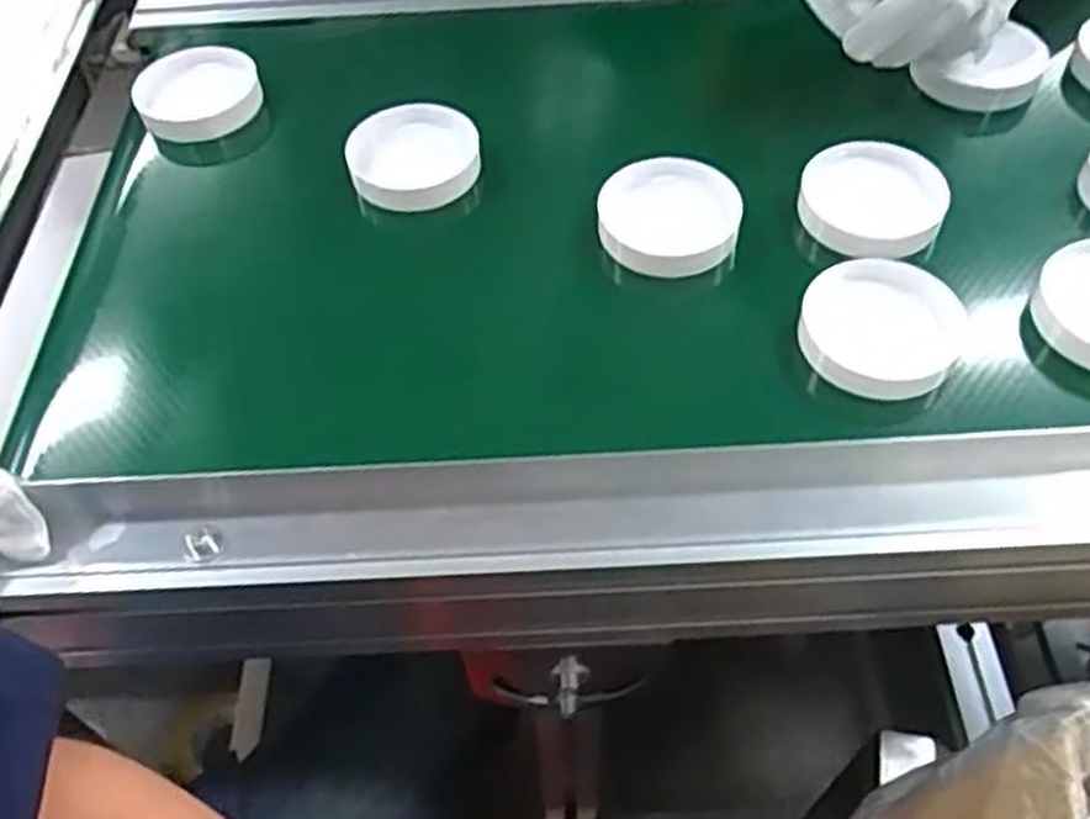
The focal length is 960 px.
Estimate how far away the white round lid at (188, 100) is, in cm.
61.6
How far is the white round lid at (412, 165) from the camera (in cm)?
56.8
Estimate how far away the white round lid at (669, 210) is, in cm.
52.8
